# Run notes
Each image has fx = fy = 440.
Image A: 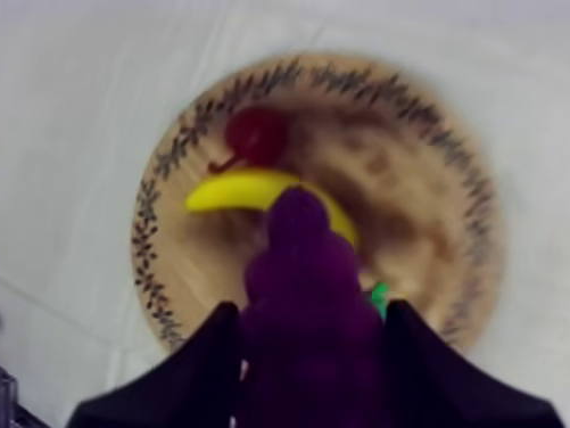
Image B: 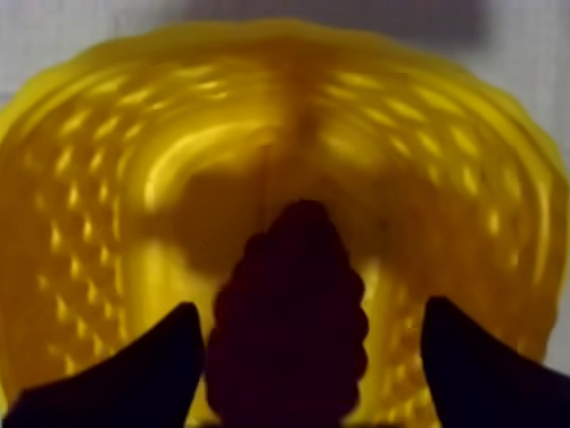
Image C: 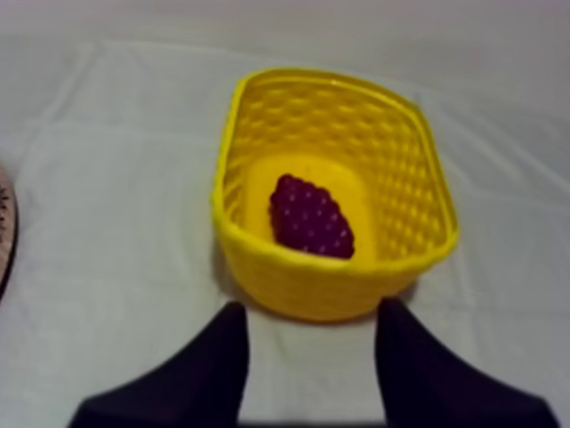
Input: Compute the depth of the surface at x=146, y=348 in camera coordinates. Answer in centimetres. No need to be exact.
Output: Approximately 32 centimeters.
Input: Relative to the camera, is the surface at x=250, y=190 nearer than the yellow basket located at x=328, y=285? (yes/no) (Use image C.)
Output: No.
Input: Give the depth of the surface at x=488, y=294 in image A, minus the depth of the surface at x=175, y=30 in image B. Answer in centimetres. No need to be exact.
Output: 12 centimeters.
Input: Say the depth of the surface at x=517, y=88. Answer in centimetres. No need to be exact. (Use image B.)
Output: Approximately 20 centimeters.
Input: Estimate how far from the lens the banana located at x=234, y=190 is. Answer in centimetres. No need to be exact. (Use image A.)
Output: Approximately 33 centimeters.
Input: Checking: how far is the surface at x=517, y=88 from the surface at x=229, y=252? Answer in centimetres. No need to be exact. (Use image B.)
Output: Approximately 17 centimeters.
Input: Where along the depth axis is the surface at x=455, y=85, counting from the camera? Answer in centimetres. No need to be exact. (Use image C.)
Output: Approximately 63 centimeters.
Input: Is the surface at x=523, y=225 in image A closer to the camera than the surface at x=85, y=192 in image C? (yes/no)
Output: Yes.
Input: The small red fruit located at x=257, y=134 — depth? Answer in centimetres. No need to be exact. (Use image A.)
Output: Approximately 32 centimeters.
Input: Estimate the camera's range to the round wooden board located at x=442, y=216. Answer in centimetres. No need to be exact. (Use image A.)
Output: Approximately 32 centimeters.
